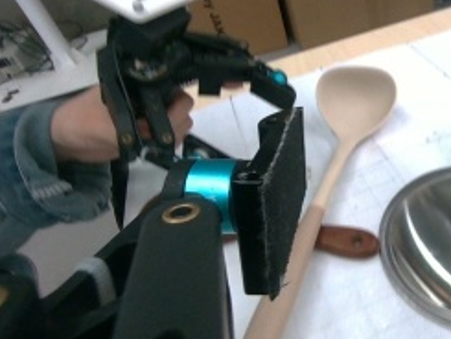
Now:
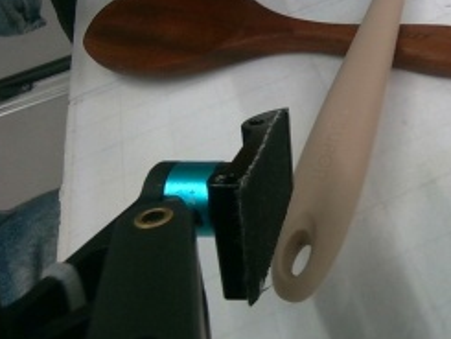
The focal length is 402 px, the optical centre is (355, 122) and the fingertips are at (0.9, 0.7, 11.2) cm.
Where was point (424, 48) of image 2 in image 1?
[332, 241]
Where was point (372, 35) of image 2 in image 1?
[304, 230]
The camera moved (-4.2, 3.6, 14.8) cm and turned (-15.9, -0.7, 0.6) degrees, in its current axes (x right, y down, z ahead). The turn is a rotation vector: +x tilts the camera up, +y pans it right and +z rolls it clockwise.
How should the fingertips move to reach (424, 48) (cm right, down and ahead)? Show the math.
In image 1: (332, 241)
Lens distortion: small
Corrected for the turn = (332, 241) rotated by (15.9, 0.7, -0.6) degrees = (338, 126)
Shift in x = 338 − 424 = -86 px
Pixels from centre = 338 − 355 = -17 px
Depth = (focal length × move right − pixels from centre × move ahead) / shift = (402 × (-4.2) − (-17) × 14.8) / (-86) = (-1688.4 − (-251.6)) / (-86) = -1436.8 / (-86) = 16.7 cm
Right of the camera = (x − centre x) × depth / focal length = (424 − 355) × 16.7 / 402 = 2.9 cm
Down from the camera = (y − centre y) × depth / focal length = (48 − 122) × 16.7 / 402 = -3.1 cm
From the fingertips = (right, down, depth) − fingertips = (2.9, -3.1, 16.7) − (0.9, 0.7, 11.2) = (2.0, -3.8, 5.5) cm
Would closing now pinch that exact spot? no
